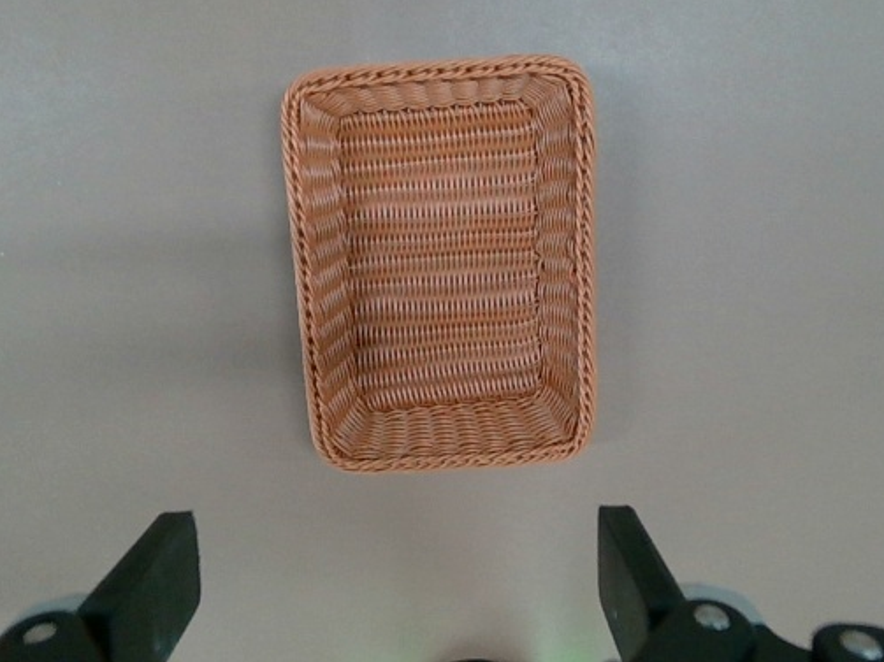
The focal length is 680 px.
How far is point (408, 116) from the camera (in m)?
0.585
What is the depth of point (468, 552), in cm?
67.3
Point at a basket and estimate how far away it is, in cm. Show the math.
Pixel: (442, 181)
Edges: (434, 64), (458, 466)
Span in pixels = √((458 - 434)² + (466 - 64)²) = 403 px
True span ≈ 33.8 cm
Distance = focal length × true span / span in pixels = 680 × 33.8 / 403 = 57.0 cm
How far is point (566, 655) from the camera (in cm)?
69.6
